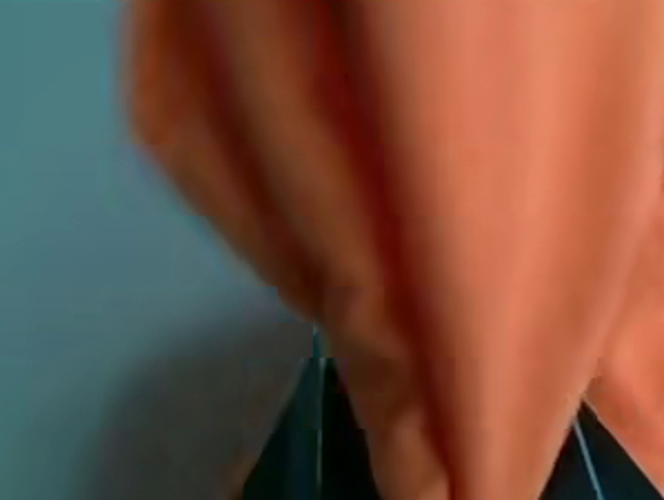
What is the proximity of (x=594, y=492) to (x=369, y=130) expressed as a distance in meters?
0.030

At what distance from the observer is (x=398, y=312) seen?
62 mm

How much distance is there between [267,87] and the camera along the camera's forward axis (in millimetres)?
64

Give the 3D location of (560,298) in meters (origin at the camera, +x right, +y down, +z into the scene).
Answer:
(0.017, 0.004, 0.065)

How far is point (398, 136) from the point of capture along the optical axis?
6.0 centimetres

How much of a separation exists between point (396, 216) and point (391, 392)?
13 millimetres

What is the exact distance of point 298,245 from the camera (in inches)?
2.55

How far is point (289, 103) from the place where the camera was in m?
0.063

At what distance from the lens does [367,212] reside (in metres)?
0.061

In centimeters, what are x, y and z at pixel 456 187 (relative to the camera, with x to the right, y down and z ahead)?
(0.9, -0.4, 6.1)

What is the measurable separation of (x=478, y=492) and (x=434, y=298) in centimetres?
1.4

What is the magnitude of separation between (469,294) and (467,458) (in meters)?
0.012

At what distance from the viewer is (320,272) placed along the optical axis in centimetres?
6.4

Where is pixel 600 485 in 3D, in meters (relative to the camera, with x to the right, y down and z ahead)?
(0.019, 0.017, 0.062)

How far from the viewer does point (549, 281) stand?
6.4cm

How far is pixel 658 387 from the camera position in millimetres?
105
